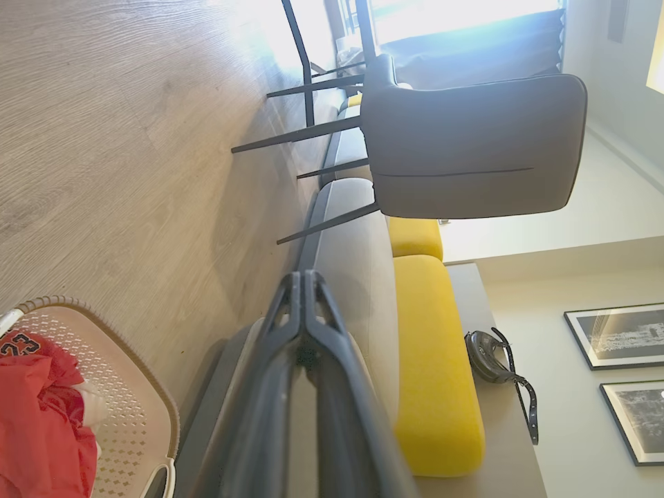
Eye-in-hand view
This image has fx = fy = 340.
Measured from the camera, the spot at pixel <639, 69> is 2.75 metres away.
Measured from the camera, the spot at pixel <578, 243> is 2.43 metres away.
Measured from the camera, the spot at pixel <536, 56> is 3.29 metres away.
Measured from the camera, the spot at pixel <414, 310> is 1.86 metres away.
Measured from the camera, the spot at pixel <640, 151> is 2.94 metres away.
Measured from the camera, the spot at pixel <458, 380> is 1.55 metres away.
